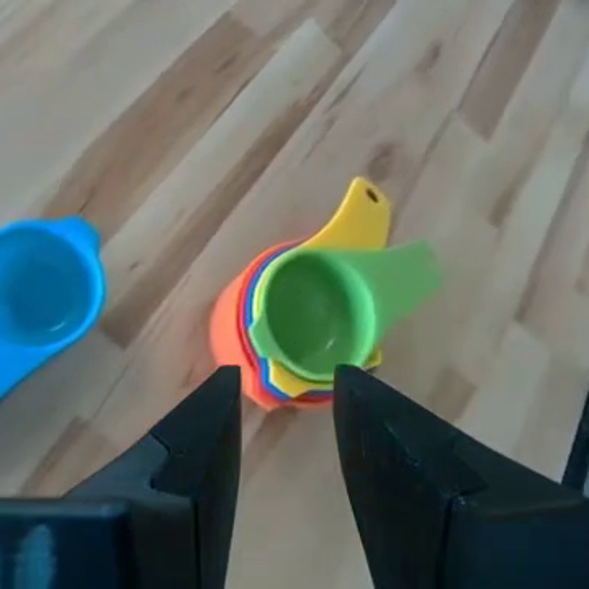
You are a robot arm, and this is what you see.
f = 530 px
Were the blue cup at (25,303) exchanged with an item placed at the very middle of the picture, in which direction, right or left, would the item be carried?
left
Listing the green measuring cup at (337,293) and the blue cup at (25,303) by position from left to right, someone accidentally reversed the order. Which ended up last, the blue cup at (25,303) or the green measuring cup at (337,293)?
the blue cup
